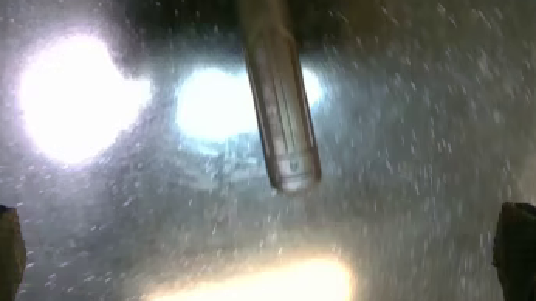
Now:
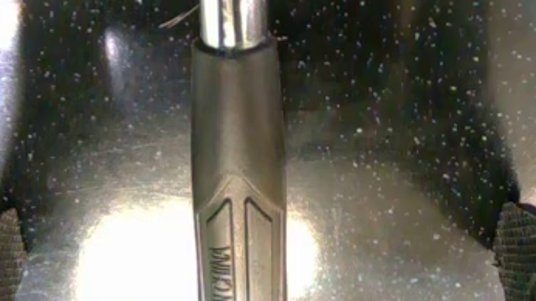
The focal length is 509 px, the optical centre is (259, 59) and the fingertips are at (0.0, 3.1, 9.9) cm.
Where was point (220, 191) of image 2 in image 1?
[258, 27]
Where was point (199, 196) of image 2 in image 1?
[246, 37]
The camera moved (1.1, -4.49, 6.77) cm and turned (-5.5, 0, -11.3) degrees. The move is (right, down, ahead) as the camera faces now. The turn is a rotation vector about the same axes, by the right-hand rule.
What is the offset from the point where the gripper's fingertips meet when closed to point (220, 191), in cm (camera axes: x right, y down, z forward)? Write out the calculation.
Same point in image 1: (258, 27)
Lens distortion: small
With the camera's turn undone = (258, 27) rotated by (5.5, 0, 11.3) degrees = (269, -22)
Shift in y = -22 - 191 = -213 px
Pixels from centre = -22 - 59 = -81 px
Depth = (focal length * move down - pixels from centre * move ahead) / shift = (509 * (-4.49) - (-81) * 6.77) / (-213) = (-2285.41 - (-548.37)) / (-213) = -1737.04 / (-213) = 8.2 cm
Right of the camera = (x - centre x) * depth / focal length = (220 - 259) * 8.2 / 509 = -0.6 cm
Down from the camera = (y - centre y) * depth / focal length = (191 - 59) * 8.2 / 509 = 2.1 cm
From the fingertips = (right, down, depth) - fingertips = (-0.6, 2.1, 8.2) - (0.0, 3.1, 9.9) = (-0.6, -1.0, -1.7) cm
Is that point where the fingertips would close? maybe
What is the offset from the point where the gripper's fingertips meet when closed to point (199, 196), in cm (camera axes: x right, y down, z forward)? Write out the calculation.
Same point in image 1: (246, 37)
Lens distortion: small
With the camera's turn undone = (246, 37) rotated by (5.5, 0, 11.3) degrees = (255, -14)
Shift in y = -14 - 196 = -210 px
Pixels from centre = -14 - 59 = -73 px
Depth = (focal length * move down - pixels from centre * move ahead) / shift = (509 * (-4.49) - (-73) * 6.77) / (-210) = (-2285.41 - (-494.21)) / (-210) = -1791.2 / (-210) = 8.5 cm
Right of the camera = (x - centre x) * depth / focal length = (199 - 259) * 8.5 / 509 = -1.0 cm
Down from the camera = (y - centre y) * depth / focal length = (196 - 59) * 8.5 / 509 = 2.3 cm
From the fingertips = (right, down, depth) - fingertips = (-1.0, 2.3, 8.5) - (0.0, 3.1, 9.9) = (-1.0, -0.8, -1.4) cm
Is that point where the fingertips would close? maybe
